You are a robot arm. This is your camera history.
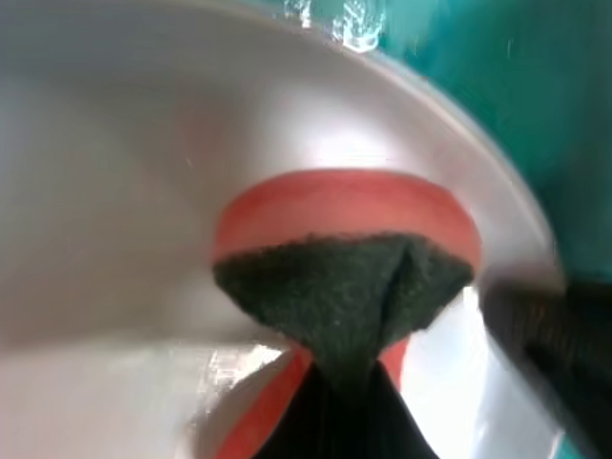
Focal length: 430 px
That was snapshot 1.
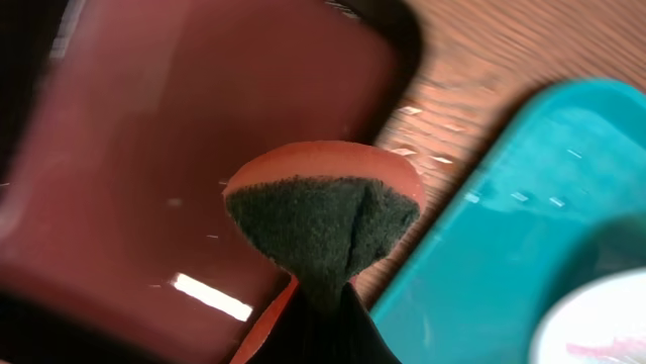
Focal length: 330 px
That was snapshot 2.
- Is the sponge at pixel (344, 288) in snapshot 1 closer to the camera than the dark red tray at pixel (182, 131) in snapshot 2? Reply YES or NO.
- YES
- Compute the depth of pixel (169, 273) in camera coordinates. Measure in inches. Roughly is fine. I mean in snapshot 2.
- about 8 inches
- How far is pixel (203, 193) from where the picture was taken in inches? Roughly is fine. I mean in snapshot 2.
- about 8 inches
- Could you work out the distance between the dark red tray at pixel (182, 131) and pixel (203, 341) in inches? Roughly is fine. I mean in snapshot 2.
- about 6 inches
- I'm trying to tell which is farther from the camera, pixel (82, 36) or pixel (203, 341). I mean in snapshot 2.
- pixel (203, 341)
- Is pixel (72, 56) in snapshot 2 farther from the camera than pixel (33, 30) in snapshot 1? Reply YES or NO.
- YES
